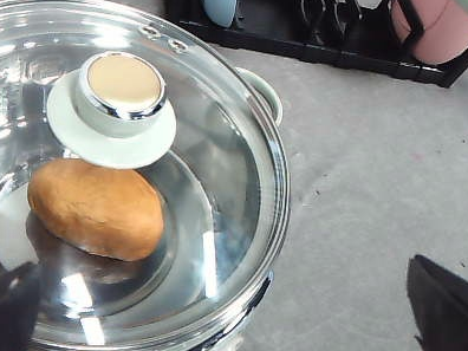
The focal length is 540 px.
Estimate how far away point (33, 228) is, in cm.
38.8
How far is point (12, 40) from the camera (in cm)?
35.1
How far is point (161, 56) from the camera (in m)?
0.380
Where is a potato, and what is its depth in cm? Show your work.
Position in the image: (103, 209)
Opposite edges: (29, 195), (163, 222)
Span in the image = √((163 − 29)² + (222 − 195)²) = 137 px
Actual span ≈ 8.9 cm
Depth = focal length × actual span / span in the image = 540 × 8.9 / 137 = 35.1 cm
